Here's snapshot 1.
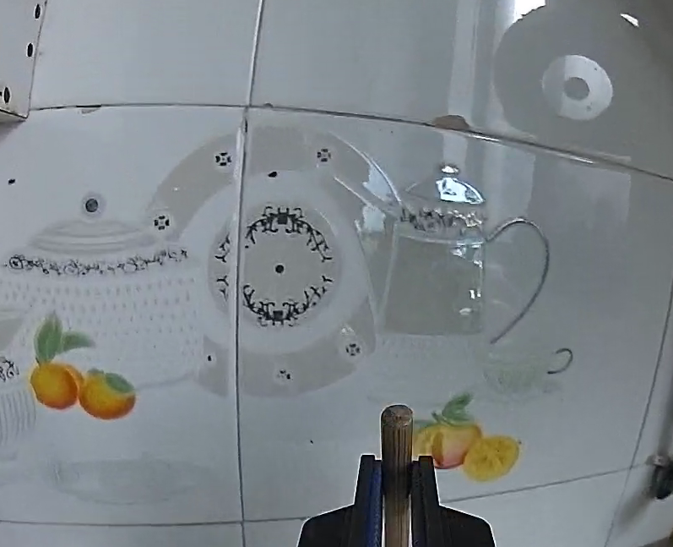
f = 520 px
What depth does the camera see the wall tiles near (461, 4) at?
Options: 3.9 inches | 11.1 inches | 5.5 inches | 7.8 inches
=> 11.1 inches
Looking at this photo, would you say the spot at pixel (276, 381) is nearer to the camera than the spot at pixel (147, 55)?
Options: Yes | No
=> No
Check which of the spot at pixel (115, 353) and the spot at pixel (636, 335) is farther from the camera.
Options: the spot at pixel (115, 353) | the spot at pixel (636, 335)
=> the spot at pixel (636, 335)
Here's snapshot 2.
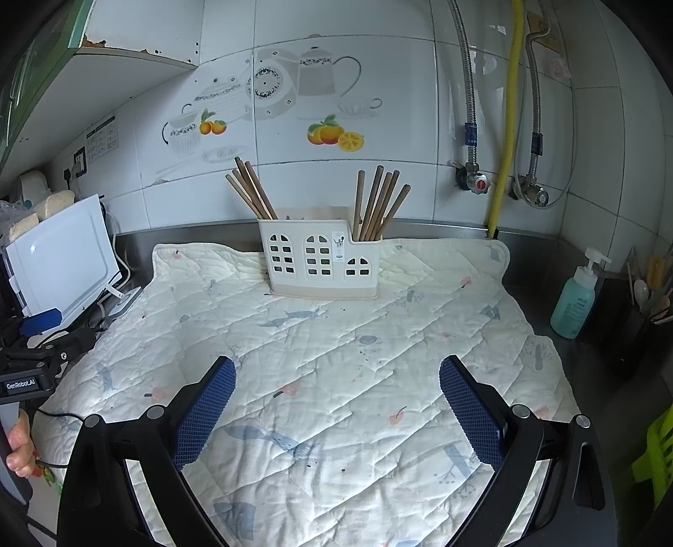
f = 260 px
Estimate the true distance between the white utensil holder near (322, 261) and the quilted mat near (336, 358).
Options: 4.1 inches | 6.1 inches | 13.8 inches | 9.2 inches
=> 6.1 inches
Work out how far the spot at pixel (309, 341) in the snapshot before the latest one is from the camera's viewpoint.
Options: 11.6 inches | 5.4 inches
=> 11.6 inches
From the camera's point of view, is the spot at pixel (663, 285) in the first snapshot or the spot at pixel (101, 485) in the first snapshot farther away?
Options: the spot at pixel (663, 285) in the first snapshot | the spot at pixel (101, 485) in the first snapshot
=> the spot at pixel (663, 285) in the first snapshot
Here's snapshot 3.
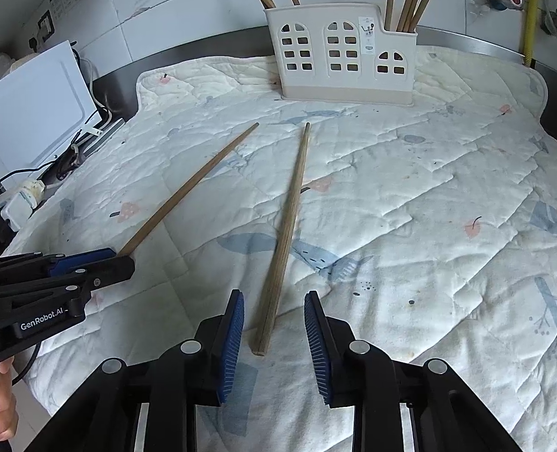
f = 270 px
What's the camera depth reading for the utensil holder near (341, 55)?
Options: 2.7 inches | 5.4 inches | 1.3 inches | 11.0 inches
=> 11.0 inches
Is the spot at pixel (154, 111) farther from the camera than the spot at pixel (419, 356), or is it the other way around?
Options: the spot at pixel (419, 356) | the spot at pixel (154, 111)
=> the spot at pixel (154, 111)
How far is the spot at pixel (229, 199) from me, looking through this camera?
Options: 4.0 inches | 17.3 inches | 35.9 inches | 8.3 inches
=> 8.3 inches
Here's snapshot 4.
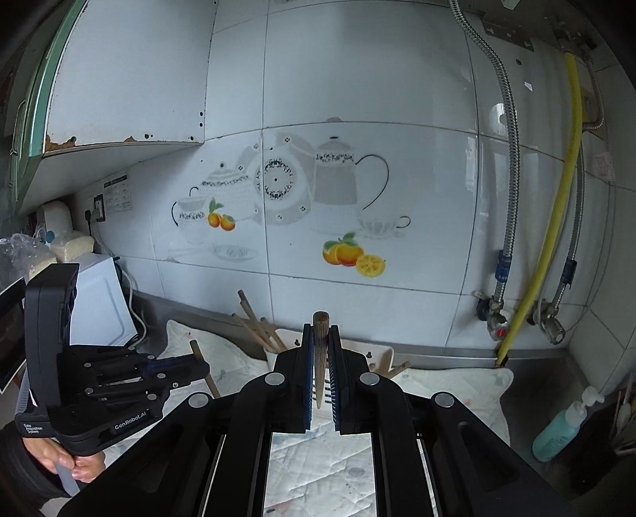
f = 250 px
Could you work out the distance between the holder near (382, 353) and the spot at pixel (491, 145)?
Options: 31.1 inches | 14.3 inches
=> 14.3 inches
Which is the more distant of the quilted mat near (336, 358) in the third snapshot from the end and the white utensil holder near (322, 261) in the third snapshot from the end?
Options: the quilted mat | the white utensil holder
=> the white utensil holder
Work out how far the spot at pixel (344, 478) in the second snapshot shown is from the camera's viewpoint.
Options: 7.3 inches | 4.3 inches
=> 7.3 inches
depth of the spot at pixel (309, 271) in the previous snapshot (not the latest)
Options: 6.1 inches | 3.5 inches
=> 6.1 inches
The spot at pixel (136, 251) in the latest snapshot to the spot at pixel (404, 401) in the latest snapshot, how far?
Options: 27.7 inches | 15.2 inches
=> 27.7 inches
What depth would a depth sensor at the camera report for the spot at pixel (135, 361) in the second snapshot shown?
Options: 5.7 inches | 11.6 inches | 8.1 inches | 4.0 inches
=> 11.6 inches
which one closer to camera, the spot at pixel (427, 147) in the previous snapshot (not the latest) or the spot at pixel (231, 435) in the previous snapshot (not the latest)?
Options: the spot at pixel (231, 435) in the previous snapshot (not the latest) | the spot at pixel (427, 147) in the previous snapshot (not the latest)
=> the spot at pixel (231, 435) in the previous snapshot (not the latest)
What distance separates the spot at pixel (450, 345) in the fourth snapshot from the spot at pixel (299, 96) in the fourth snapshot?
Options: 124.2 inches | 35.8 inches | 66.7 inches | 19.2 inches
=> 19.2 inches
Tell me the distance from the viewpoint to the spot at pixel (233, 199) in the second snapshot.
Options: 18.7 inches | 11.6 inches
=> 18.7 inches
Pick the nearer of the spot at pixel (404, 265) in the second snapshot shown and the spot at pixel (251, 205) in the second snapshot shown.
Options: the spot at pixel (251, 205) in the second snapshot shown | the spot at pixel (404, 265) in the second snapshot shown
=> the spot at pixel (251, 205) in the second snapshot shown
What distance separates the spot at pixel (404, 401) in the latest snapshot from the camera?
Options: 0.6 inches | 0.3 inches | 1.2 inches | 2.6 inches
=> 2.6 inches
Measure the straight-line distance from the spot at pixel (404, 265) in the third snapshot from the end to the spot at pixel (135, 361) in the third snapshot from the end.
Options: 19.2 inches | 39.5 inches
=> 19.2 inches
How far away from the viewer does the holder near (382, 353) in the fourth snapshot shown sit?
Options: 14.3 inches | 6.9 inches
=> 14.3 inches
